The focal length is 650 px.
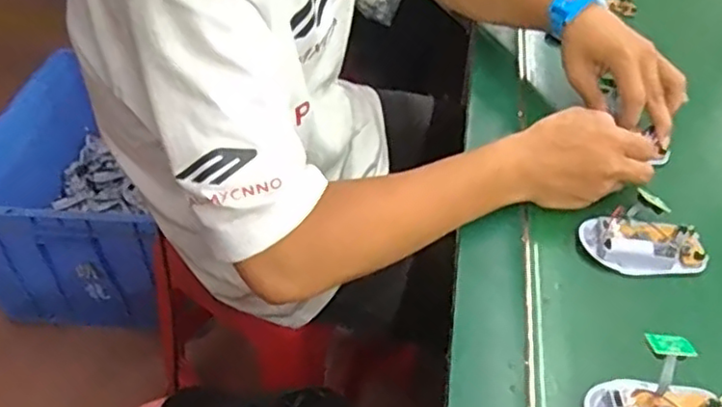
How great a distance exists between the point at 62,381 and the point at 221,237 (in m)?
1.299

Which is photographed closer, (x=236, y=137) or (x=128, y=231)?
(x=236, y=137)

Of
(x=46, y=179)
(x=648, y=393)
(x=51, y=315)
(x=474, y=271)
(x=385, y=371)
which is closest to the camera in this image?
(x=648, y=393)

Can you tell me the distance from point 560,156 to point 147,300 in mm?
1052

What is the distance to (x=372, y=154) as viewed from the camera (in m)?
0.863

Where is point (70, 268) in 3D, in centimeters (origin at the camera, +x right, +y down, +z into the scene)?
(-58.8, 13.2, 127.3)

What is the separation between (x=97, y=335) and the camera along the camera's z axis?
1.540 meters

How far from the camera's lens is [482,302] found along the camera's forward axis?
0.492 meters

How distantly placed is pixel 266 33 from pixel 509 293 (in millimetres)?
276

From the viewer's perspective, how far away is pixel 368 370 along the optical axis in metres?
1.123

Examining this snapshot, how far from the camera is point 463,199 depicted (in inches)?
21.04

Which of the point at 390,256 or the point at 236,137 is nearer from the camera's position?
the point at 236,137

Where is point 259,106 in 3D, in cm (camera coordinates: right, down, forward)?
(-7.6, -7.2, 47.8)

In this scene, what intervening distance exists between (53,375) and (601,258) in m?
1.439

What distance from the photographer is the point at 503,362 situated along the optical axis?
45.8cm

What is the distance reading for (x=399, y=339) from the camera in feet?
3.691

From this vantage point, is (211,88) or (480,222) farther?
(480,222)

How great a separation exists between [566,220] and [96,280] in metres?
1.048

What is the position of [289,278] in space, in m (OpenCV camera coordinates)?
(-0.055, 0.057, 0.490)

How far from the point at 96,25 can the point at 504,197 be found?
365 millimetres

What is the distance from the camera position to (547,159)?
548 millimetres

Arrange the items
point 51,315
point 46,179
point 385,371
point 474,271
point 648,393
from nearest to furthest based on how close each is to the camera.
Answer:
point 648,393 → point 474,271 → point 385,371 → point 51,315 → point 46,179

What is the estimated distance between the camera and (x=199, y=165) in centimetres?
46.4
